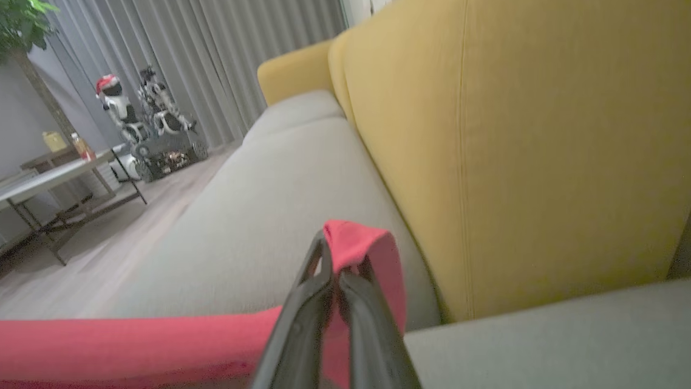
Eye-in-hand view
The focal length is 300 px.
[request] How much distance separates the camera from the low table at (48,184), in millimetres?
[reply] 1507 mm
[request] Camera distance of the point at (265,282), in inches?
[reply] 17.3 in
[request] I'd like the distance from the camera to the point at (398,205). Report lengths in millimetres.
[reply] 615 mm
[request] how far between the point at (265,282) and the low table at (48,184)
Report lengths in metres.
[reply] 1.837 m
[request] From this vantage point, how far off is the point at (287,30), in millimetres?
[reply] 3147 mm
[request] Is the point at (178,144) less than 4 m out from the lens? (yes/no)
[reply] yes
